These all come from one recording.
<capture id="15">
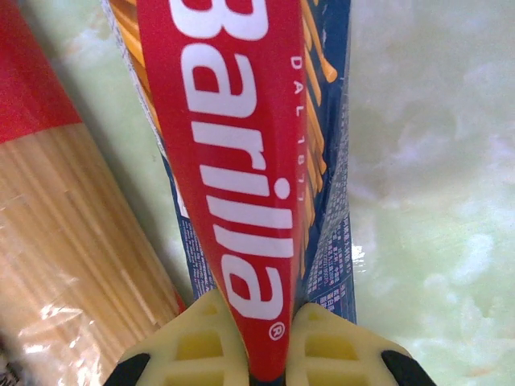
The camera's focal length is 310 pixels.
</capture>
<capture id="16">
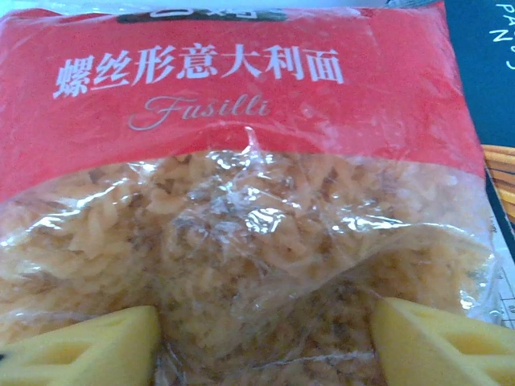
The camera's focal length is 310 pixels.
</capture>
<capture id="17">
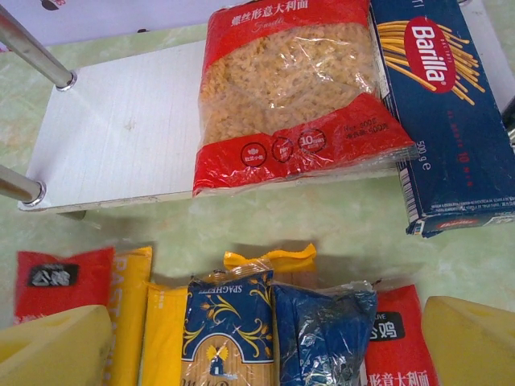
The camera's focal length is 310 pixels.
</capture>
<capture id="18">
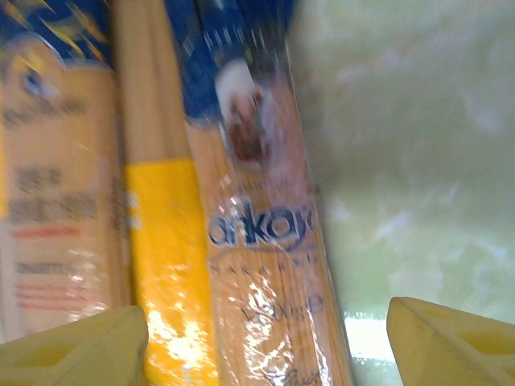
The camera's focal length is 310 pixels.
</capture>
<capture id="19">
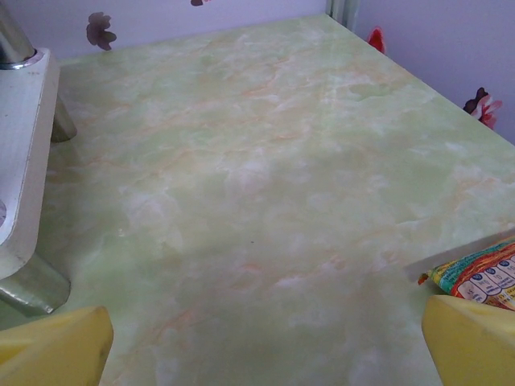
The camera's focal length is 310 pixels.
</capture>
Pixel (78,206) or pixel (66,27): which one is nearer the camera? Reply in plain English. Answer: Pixel (78,206), by the look of it.
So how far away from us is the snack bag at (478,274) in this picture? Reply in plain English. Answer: 14.7 centimeters, roughly.
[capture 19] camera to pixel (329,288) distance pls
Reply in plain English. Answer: Looks like 16.8 centimeters.
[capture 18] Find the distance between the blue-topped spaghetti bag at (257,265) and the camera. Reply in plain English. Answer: About 15.6 centimeters.
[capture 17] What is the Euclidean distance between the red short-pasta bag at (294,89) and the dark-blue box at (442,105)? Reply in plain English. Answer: Somewhere around 11.6 centimeters.
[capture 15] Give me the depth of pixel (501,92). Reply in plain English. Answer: About 12.3 centimeters.
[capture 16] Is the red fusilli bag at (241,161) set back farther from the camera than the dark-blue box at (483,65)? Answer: no
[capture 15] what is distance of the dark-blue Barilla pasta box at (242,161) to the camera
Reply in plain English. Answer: The camera is 4.7 centimeters from the dark-blue Barilla pasta box at (242,161).
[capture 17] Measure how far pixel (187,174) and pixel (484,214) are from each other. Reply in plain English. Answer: About 24.3 centimeters, straight-line.
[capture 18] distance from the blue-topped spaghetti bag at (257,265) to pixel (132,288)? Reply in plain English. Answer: About 7.9 centimeters, straight-line.
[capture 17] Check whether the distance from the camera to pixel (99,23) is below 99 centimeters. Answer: yes
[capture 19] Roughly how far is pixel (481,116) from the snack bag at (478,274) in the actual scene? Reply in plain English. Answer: Around 21.4 centimeters.
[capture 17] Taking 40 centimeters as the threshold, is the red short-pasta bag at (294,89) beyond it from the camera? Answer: no
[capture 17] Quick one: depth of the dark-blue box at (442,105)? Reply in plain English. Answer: About 22.9 centimeters from the camera.
